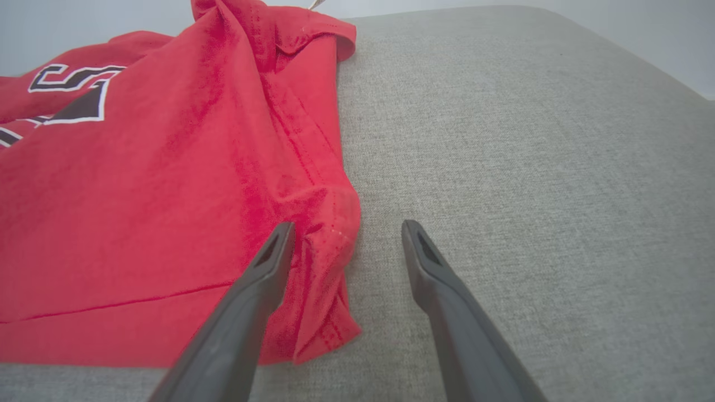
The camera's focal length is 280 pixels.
Can you estimate how far point (270, 24) is from point (140, 217)? Give it in centimeters.
Approx. 17.0 cm
Is it point (646, 138) or point (453, 292) that's farther from the camera?
Point (646, 138)
What's the camera's distance to point (270, 24)? Give it in centimeters.
Approx. 20.6 cm
Guess how far point (140, 217) is from the lens. Give it in centimeters.
Approx. 13.5 cm
Which is nearer to the camera, would you say: point (287, 66) or point (194, 204)?
Point (194, 204)
camera to point (535, 219) distance pls
Give it in centimeters.
Approx. 12.6 cm
